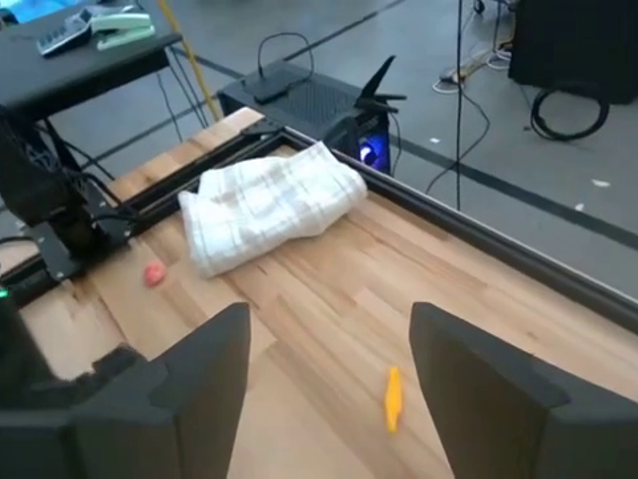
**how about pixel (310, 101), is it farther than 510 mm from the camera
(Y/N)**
Y

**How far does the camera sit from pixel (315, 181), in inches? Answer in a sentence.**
The estimated depth of pixel (315, 181) from the camera is 23.0 in.

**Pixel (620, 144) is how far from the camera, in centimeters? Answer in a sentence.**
In this image, the depth of pixel (620, 144) is roughly 191.7 cm.

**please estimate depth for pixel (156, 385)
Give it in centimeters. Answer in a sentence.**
From the lens, pixel (156, 385) is about 6.3 cm away.

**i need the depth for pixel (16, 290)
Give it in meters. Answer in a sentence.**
From where the picture was taken, pixel (16, 290) is about 0.574 m away.

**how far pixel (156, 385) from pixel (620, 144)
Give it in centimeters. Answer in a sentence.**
Pixel (156, 385) and pixel (620, 144) are 231.7 cm apart.

